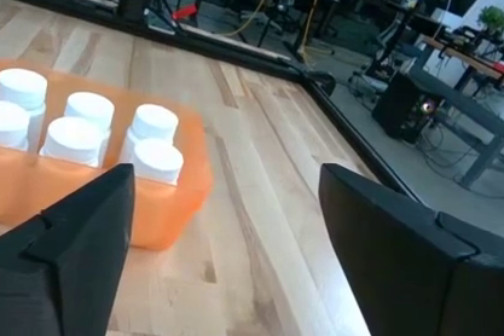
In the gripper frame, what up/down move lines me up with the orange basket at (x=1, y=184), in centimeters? Go 6.8 centimeters down.
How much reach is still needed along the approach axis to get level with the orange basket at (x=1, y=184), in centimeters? 11.8 centimeters more.
